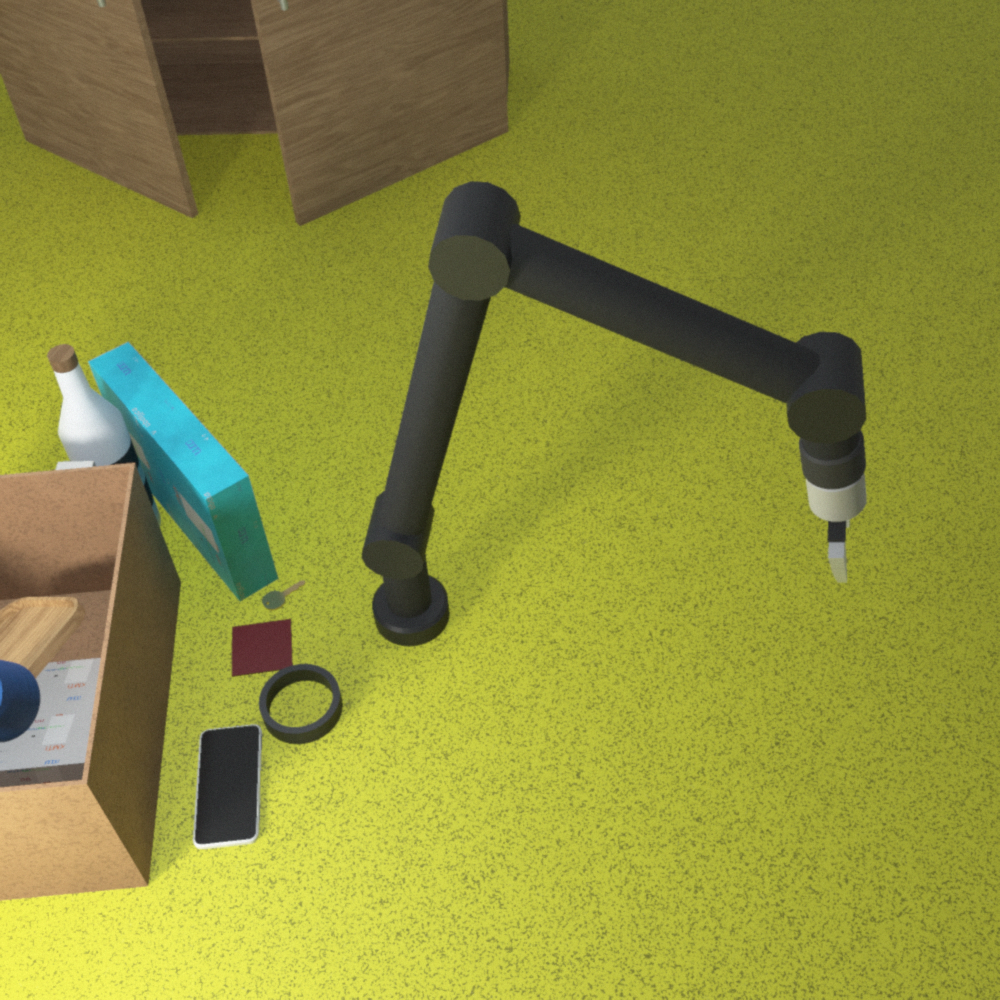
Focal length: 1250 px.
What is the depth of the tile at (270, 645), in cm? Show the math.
Physical span ≈ 7.1 cm
Endpoints: (232, 651), (291, 643)
Apparent span = √((291 - 232)² + (651 - 643)²) = 60 px
Distance from the camera = focal length × physical span / apparent span = 1250 × 7.1 / 60 = 147.9 cm
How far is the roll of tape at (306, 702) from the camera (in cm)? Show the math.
Physical span ≈ 9.1 cm
Endpoints: (262, 717), (339, 691)
Apparent span = √((339 - 262)² + (717 - 691)²) = 81 px
Distance from the camera = focal length × physical span / apparent span = 1250 × 9.1 / 81 = 140.4 cm
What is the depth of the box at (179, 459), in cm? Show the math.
Physical span ≈ 35.4 cm
Endpoints: (96, 357), (276, 578)
Apparent span = √((276 - 96)² + (578 - 357)²) = 285 px
Distance from the camera = focal length × physical span / apparent span = 1250 × 35.4 / 285 = 155.3 cm
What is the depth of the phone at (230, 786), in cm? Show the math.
Physical span ≈ 7.0 cm
Endpoints: (197, 785), (260, 787)
Apparent span = √((260 - 197)² + (787 - 785)²) = 63 px
Distance from the camera = focal length × physical span / apparent span = 1250 × 7.0 / 63 = 138.9 cm
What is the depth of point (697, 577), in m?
1.539
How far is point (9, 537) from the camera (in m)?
1.474
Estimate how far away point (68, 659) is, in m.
1.497
